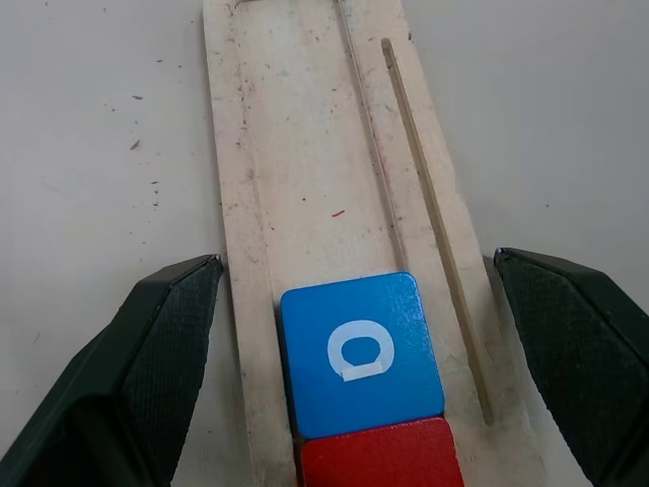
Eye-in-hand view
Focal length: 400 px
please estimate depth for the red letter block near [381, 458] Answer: The red letter block near [381, 458] sits 8.0 cm from the camera.
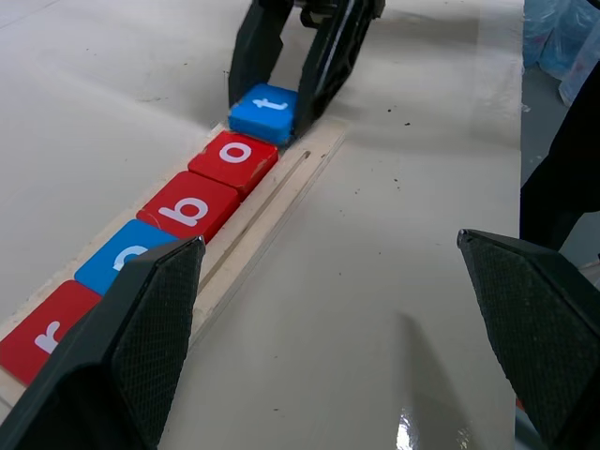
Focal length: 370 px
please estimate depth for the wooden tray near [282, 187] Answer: The wooden tray near [282, 187] sits 16.5 cm from the camera.
